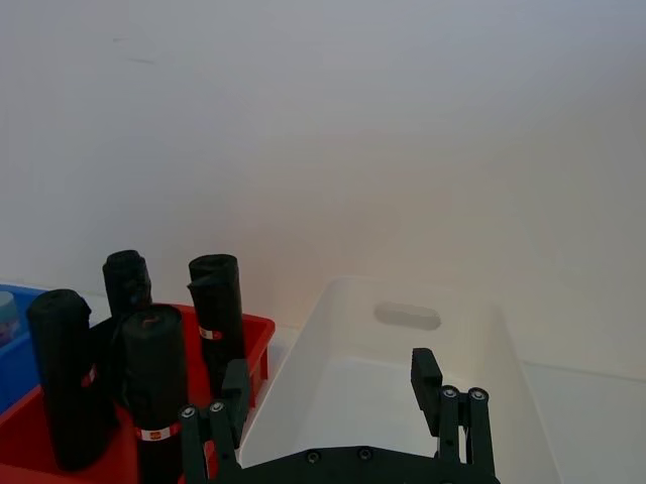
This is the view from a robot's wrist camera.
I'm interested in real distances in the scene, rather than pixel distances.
The vector from the spot at x=586, y=247 to the spot at x=215, y=89 has a length of 476 millimetres.
The spot at x=88, y=63 has a depth from the camera of 503 millimetres.
The range from the camera to the spot at x=128, y=257 is 396 millimetres.
